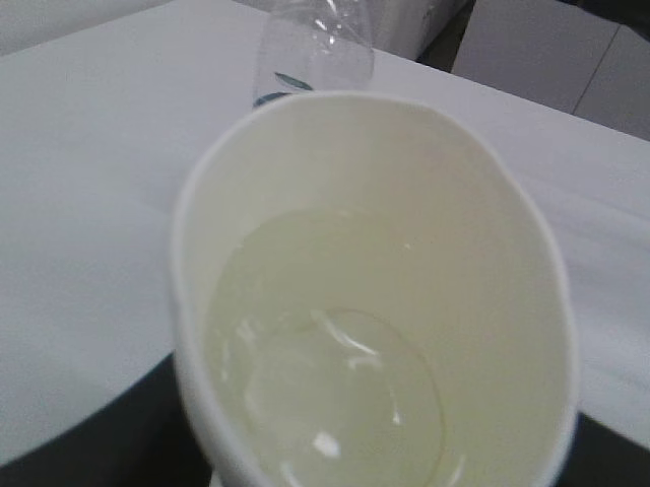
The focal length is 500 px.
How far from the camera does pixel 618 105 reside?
4.342ft

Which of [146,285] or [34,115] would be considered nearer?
[146,285]

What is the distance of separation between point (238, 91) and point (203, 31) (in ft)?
0.428

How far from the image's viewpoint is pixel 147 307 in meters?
0.236

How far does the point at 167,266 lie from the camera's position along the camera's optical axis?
0.258m

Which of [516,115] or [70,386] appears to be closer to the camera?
[70,386]

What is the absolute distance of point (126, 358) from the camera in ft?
0.700

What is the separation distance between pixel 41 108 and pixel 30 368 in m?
0.219

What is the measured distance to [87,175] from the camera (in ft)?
0.995

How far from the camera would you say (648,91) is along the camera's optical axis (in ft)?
4.197

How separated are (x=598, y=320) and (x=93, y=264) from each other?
27.8cm

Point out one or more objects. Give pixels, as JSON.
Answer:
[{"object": "paper cup", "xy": [406, 254]}]

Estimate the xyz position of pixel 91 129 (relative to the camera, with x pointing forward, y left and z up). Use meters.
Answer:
(0.343, 0.159, 0.066)

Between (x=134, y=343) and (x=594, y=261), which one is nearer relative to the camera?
(x=134, y=343)

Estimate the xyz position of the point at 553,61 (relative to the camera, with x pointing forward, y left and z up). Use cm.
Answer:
(130.0, -58.7, 42.7)

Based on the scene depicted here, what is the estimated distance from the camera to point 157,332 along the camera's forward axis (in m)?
0.226

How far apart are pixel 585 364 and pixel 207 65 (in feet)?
1.252

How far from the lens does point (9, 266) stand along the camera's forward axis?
240mm
